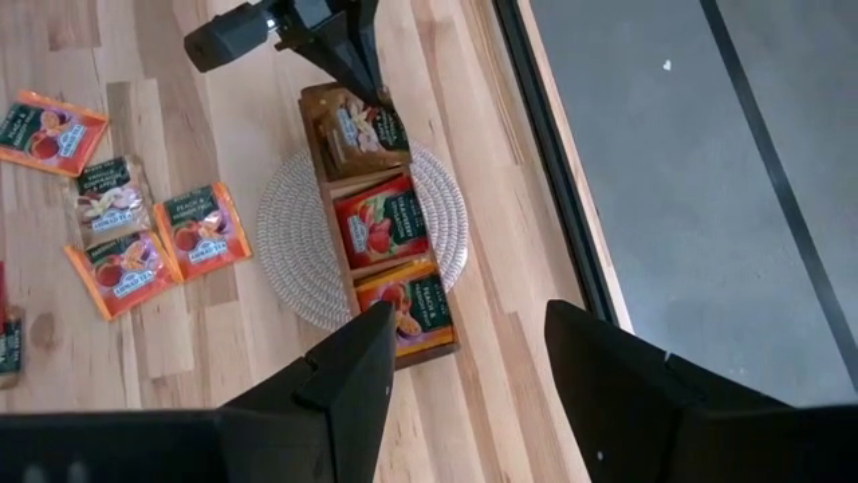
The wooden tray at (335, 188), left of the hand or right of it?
left
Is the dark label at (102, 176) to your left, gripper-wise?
yes
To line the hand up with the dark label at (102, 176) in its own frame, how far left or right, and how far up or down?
left: 0.311 m, then down: 0.025 m
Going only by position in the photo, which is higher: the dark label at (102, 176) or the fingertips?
the dark label at (102, 176)
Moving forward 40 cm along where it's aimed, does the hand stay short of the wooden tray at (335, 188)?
no
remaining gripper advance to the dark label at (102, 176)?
0.284 m
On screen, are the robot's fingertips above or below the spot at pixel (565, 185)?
below
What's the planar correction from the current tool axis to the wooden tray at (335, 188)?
left: 0.098 m, then down: 0.033 m
